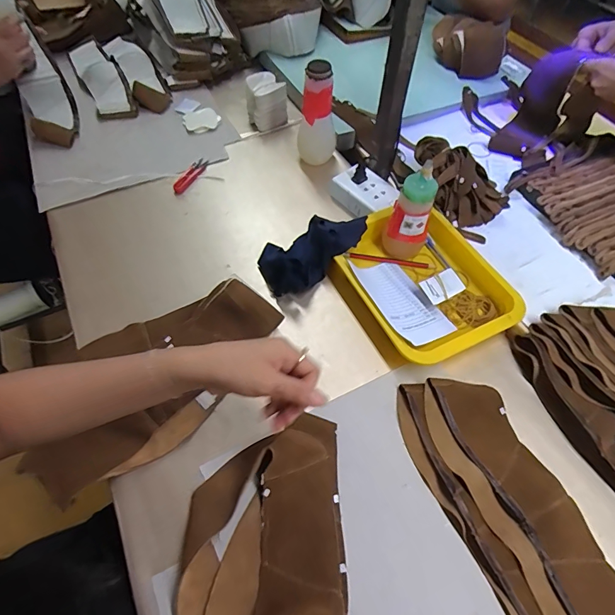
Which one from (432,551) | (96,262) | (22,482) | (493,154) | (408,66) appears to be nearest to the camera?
(432,551)

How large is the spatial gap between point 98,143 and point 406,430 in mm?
783

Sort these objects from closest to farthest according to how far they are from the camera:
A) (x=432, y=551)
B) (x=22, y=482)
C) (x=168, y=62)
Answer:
(x=432, y=551) < (x=22, y=482) < (x=168, y=62)

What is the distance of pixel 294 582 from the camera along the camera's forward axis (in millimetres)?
376

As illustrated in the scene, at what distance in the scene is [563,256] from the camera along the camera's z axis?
2.055 feet

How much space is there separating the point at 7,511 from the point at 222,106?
796 millimetres

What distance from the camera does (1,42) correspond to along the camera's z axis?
67.4cm

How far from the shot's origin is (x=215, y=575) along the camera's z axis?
39.1 cm

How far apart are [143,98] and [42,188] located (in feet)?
0.961

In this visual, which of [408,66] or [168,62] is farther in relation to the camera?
[168,62]

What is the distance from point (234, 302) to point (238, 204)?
10.01 inches

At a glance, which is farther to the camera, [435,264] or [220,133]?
[220,133]

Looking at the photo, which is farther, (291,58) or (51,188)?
(291,58)

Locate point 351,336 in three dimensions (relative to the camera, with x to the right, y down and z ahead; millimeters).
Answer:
(63, 41, 563)

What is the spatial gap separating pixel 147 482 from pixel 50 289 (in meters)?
0.832

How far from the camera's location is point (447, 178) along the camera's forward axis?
636 mm

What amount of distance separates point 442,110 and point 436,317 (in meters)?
0.504

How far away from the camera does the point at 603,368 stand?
0.490m

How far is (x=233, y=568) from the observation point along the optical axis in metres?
0.396

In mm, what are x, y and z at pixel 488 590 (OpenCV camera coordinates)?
(177, 278, 391)

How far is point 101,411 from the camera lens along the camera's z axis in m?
0.363

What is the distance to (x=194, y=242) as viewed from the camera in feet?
2.103

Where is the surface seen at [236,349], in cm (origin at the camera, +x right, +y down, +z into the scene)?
(-6.3, 3.7, 35.5)
